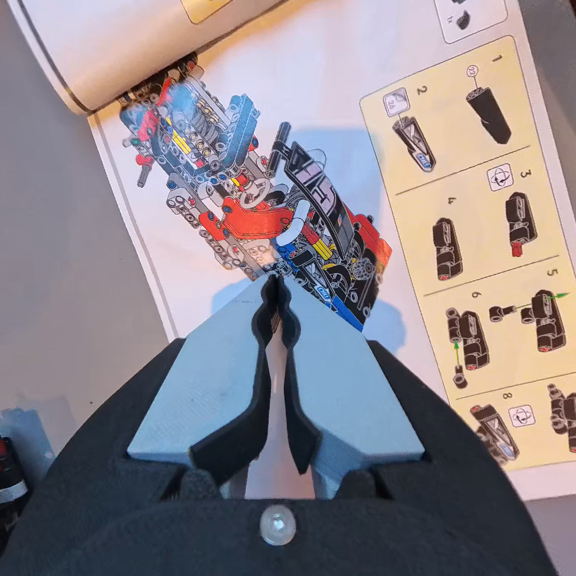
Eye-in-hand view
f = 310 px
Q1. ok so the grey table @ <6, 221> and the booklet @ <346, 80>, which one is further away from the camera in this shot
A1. The grey table, I'd say.

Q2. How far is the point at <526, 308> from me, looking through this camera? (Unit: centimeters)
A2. Roughly 14.3 cm.

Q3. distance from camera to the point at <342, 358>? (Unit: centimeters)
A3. 8.9 cm, roughly.

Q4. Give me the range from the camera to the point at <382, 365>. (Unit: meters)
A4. About 0.087 m from the camera.

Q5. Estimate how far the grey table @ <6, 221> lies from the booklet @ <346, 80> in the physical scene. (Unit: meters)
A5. Somewhere around 0.189 m.

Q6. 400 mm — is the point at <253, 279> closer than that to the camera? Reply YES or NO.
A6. YES

